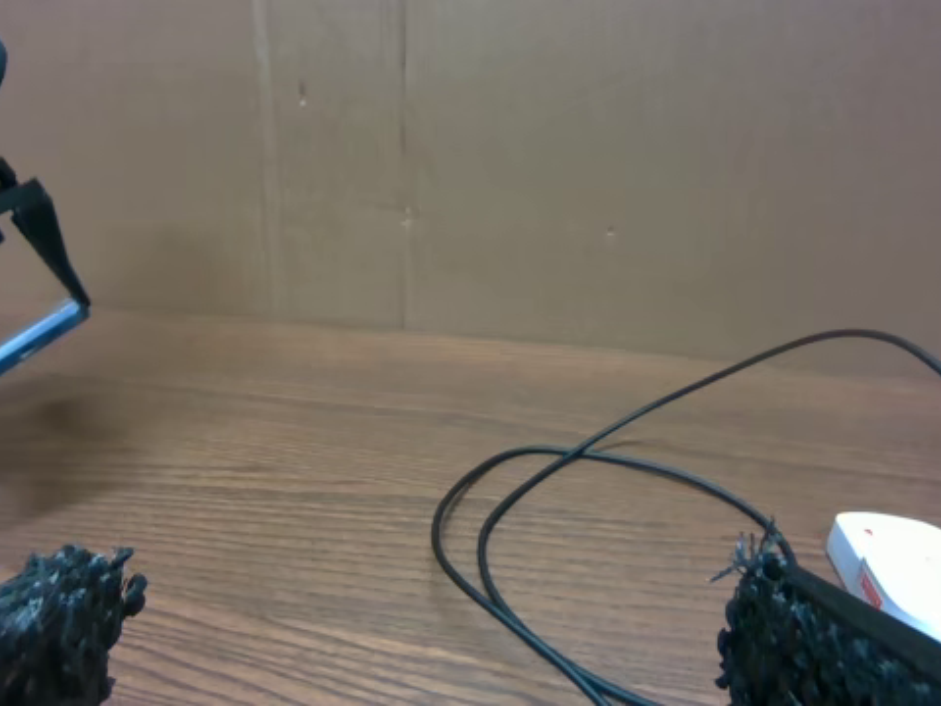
### Can you tell how far the white adapter is from the camera? Use inches. Round it.
11 in

### Estimate the left/right move needed to align the gripper with the white adapter. Use inches. Round it.
right 9 in

